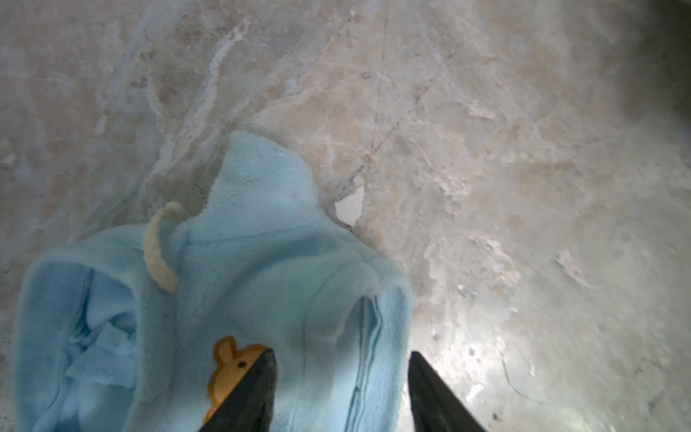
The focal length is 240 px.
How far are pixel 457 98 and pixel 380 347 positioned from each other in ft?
0.417

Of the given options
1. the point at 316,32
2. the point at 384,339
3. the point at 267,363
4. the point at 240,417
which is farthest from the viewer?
the point at 316,32

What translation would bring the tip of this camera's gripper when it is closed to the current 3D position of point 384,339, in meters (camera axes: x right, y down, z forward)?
(0.021, 0.000, 0.018)

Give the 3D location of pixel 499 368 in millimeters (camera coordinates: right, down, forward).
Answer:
(84, 72, 128)

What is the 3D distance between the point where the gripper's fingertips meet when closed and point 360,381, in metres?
0.029

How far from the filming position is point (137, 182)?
0.435 feet

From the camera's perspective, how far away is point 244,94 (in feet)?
0.437

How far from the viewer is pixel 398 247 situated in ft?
0.427

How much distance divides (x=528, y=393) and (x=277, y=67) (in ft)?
0.695

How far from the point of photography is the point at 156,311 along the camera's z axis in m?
0.089

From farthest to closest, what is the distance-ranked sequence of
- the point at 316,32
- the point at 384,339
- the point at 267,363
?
the point at 316,32 → the point at 384,339 → the point at 267,363

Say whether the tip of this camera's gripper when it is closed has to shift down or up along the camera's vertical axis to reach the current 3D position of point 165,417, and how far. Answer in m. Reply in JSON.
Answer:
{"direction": "down", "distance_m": 0.018}

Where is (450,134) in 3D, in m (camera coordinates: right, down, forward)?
(0.060, -0.045, 0.131)

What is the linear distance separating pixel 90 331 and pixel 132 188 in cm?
6.9

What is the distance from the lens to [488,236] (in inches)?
5.11

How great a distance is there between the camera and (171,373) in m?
0.092

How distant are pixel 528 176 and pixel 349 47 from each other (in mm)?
117

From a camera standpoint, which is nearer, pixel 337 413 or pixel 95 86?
pixel 337 413

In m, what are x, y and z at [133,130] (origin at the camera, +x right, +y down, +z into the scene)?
(-0.114, -0.047, 0.133)

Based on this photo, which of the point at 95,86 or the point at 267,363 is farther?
the point at 95,86

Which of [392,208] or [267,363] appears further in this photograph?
[392,208]

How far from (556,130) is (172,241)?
0.195m

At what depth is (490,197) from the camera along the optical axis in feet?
0.427

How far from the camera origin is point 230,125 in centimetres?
13.3

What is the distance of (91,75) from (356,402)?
0.215 m

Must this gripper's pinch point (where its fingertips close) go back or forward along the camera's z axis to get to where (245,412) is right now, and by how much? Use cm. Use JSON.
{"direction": "back", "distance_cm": 3.0}

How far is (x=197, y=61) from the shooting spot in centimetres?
13.4
